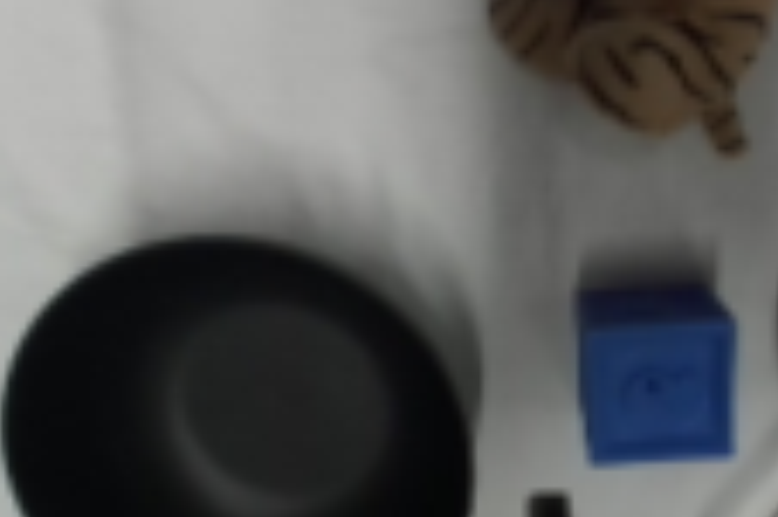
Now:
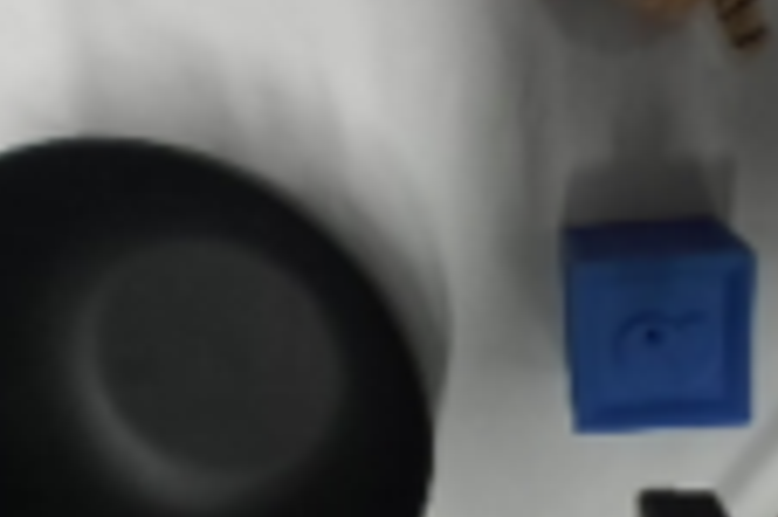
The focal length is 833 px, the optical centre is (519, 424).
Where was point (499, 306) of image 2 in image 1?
[523, 359]
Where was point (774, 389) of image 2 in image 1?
[752, 429]
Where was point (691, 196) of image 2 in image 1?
[683, 270]
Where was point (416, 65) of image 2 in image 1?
[456, 165]
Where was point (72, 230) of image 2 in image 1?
[171, 301]
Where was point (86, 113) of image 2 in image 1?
[182, 204]
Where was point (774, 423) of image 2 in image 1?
[754, 457]
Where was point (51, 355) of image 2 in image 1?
[146, 402]
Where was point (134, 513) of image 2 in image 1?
out of view
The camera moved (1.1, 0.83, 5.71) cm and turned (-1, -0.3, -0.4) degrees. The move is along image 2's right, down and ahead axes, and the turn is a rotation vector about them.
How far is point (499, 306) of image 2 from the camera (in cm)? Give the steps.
Match in image 1: (523, 359)
Lens distortion: small
Without the rotation = (523, 359) rotated by (1, 0.3, 0.4) degrees = (528, 344)
Shift in y = 344 − 306 = 38 px
Pixels from centre = 344 − 424 = -80 px
Depth = (focal length × move down − pixels from centre × move ahead) / shift = (833 × 0.83 − (-80) × 5.71) / 38 = (691.39 − (-456.8)) / 38 = 1148.19 / 38 = 30.2 cm
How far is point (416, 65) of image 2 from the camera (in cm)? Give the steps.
Match in image 1: (456, 165)
Lens distortion: small
Without the rotation = (456, 165) rotated by (1, 0.3, 0.4) degrees = (462, 149)
Shift in y = 149 − 65 = 84 px
Pixels from centre = 149 − 424 = -275 px
Depth = (focal length × move down − pixels from centre × move ahead) / shift = (833 × 0.83 − (-275) × 5.71) / 84 = (691.39 − (-1570.25)) / 84 = 2261.64 / 84 = 26.9 cm
